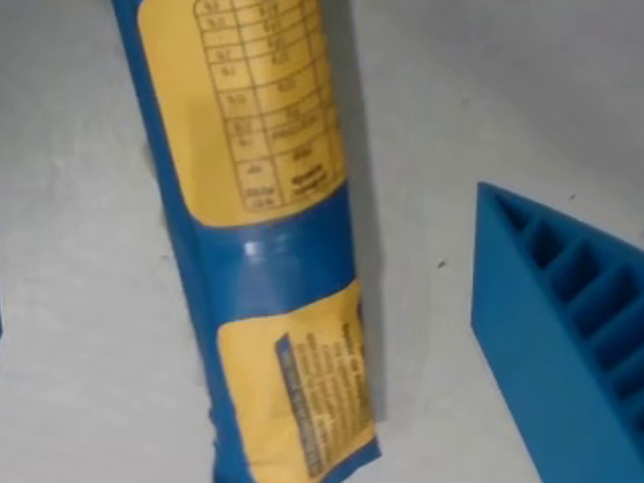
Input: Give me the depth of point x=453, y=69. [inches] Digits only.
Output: 10.2
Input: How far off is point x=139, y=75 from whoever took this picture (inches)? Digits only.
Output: 9.2
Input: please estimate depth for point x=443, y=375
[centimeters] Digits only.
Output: 29.4
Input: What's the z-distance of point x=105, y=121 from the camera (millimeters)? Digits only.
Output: 257
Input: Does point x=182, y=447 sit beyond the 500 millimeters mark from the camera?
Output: No.
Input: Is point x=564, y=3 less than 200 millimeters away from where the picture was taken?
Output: No.
